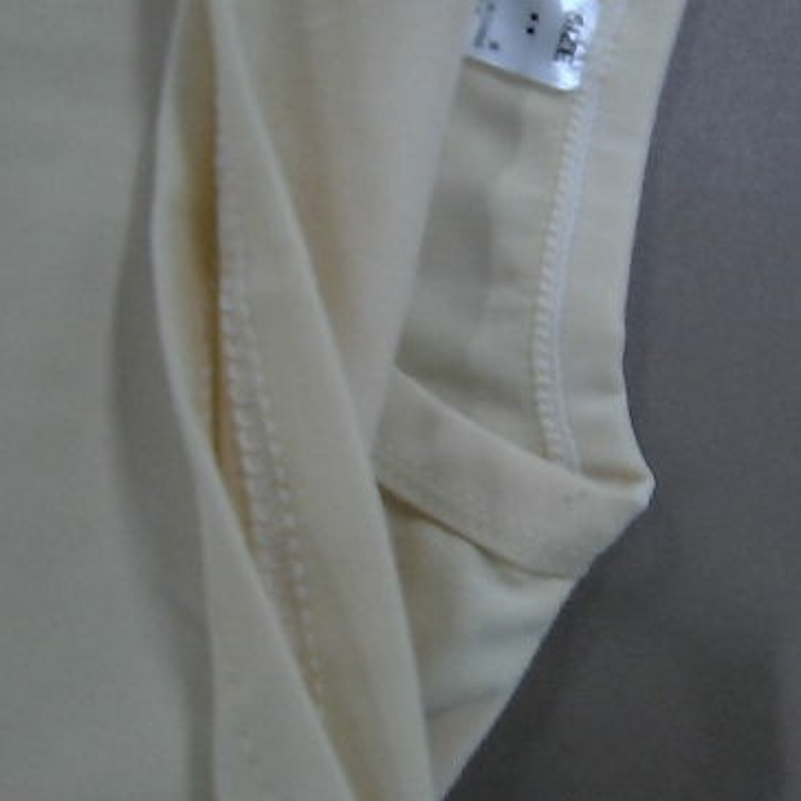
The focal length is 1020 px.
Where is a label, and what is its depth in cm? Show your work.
Position in the image: (533, 20)
Opposite edges: (475, 8), (591, 42)
Apparent span = √((591 − 475)² + (42 − 8)²) = 121 px
Real span ≈ 2.2 cm
Distance from the camera = focal length × real span ÷ apparent span = 1020 × 2.2 ÷ 121 = 18.5 cm
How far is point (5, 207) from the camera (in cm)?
16.6
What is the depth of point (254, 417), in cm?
16.0
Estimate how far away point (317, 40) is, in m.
0.171
